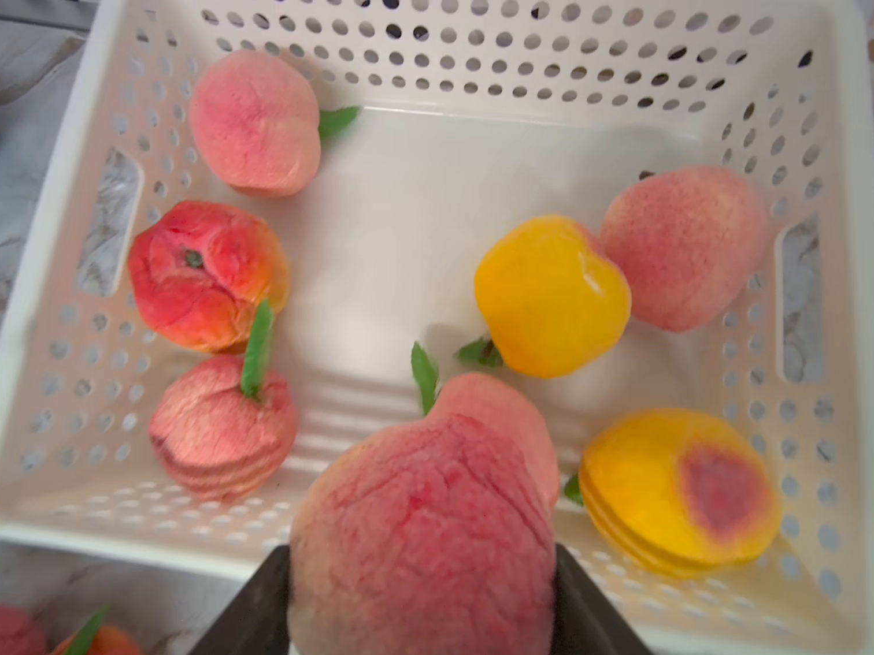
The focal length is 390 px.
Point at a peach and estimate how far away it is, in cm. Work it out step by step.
Position in the image: (684, 229)
Edges: (661, 173), (721, 312)
Apparent size = sqrt((721 - 661)^2 + (312 - 173)^2) = 151 px
Actual size ≈ 6.6 cm
Distance from the camera = focal length * actual size / apparent size = 390 * 6.6 / 151 = 17.0 cm
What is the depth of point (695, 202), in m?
0.166
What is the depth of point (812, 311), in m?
0.226
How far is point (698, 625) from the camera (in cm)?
13.4
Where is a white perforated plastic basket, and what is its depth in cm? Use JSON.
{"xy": [526, 102], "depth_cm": 23.6}
